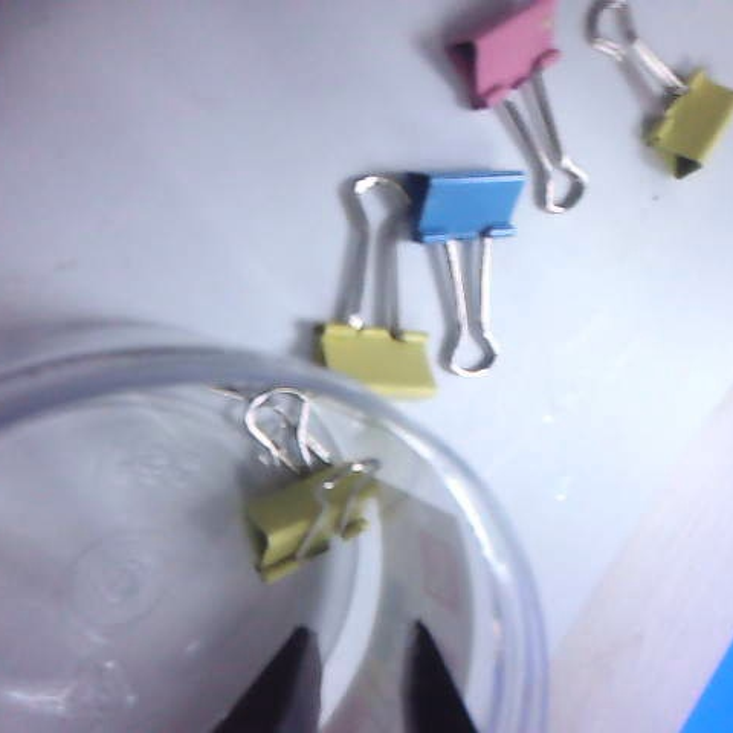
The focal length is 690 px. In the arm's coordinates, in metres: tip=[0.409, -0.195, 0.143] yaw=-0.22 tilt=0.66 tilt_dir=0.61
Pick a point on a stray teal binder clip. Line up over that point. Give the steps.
Stray teal binder clip: at (466, 206)
Where the gripper would land: (275, 551)
Offset right in the image ≈ 0.043 m
Offset up in the image ≈ 0.073 m
Image right, in the arm's axes = (cos(yaw), sin(yaw)) = (cos(-0.22), sin(-0.22)) = (0.976, -0.218)
Image up, in the arm's axes = (-sin(yaw), cos(yaw)) = (0.218, 0.976)
Move = offset right · image right + offset up · image up = 0.043 · (0.976, -0.218) + 0.073 · (0.218, 0.976) = (0.058, 0.062) m
Goal = tip + move = (0.409, -0.195) + (0.058, 0.062) = (0.467, -0.133) m
Distance to move = √(0.058² + 0.062²) = 0.085 m
Lined up before the move (within 0.02 m)? 0.085 ≥ 0.02, so no
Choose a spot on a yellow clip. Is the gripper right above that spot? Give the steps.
Yellow clip: at (689, 129)
Where the gripper would land: (275, 551)
Offset right in the image ≈ 0.113 m
Offset up in the image ≈ 0.102 m
Image right, in the arm's axes = (cos(yaw), sin(yaw)) = (cos(-0.22), sin(-0.22)) = (0.976, -0.218)
Image up, in the arm's axes = (-sin(yaw), cos(yaw)) = (0.218, 0.976)
Move = offset right · image right + offset up · image up = 0.113 · (0.976, -0.218) + 0.102 · (0.218, 0.976) = (0.133, 0.075) m
Goal = tip + move = (0.409, -0.195) + (0.133, 0.075) = (0.542, -0.120) m
Distance to move = √(0.133² + 0.075²) = 0.153 m
Lined up (within 0.02 m)? 0.153 ≥ 0.02, so no
